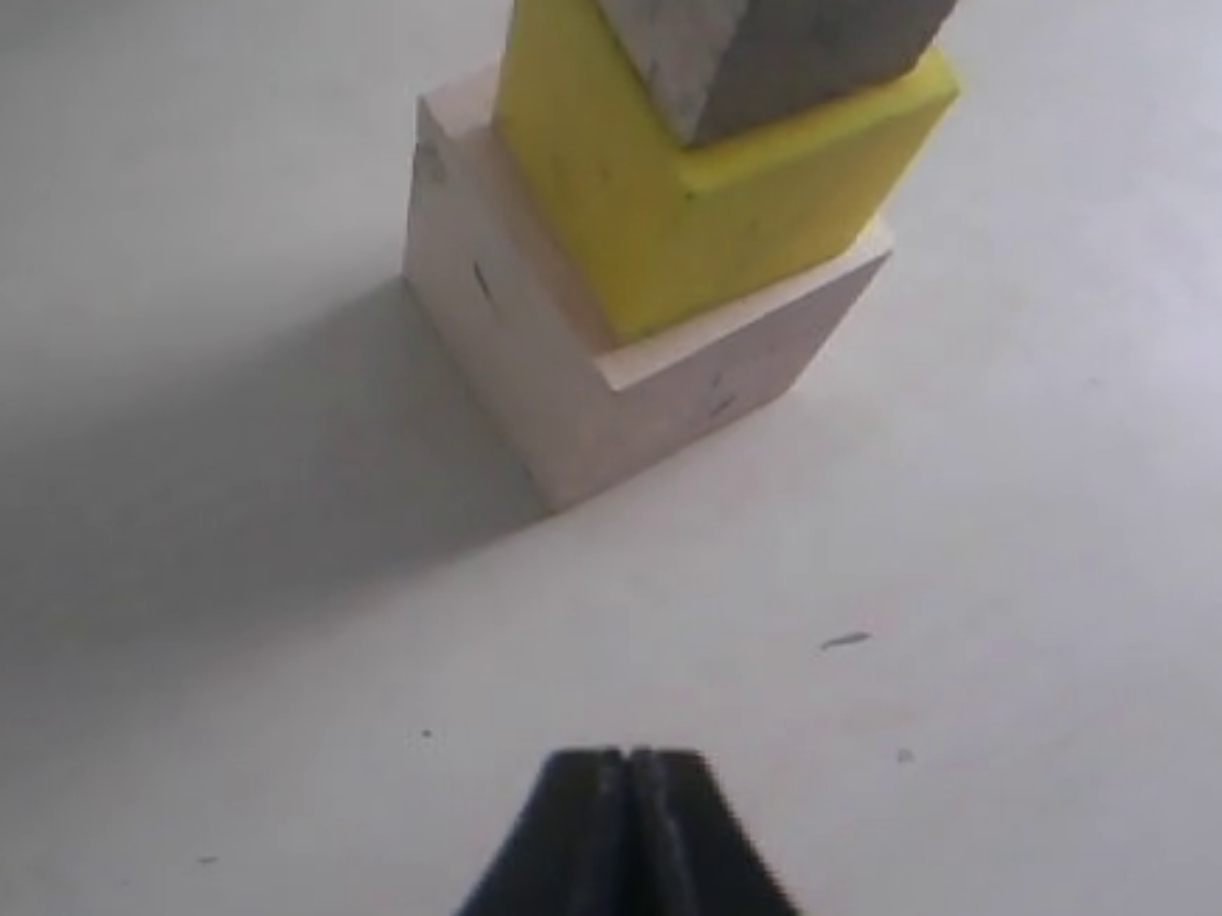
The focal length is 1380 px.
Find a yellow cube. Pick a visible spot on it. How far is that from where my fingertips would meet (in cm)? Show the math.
Where the fingertips would meet: at (643, 853), depth ≈ 12.0 cm
Yellow cube: at (669, 226), depth ≈ 24.6 cm
Ahead = object depth − fingertip depth = 24.6 − 12.0 = 12.6 cm
Right of the fingertips ≈ 0.6 cm
Down from the fingertips ≈ -7.8 cm
Distance = √(ahead² + right² + down²) = √(12.6² + 0.6² + (-7.8)²) = 14.8 cm
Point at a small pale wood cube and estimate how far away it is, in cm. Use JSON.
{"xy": [588, 406], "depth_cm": 30.3}
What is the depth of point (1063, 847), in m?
0.35
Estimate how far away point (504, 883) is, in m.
0.09
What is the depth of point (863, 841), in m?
0.34
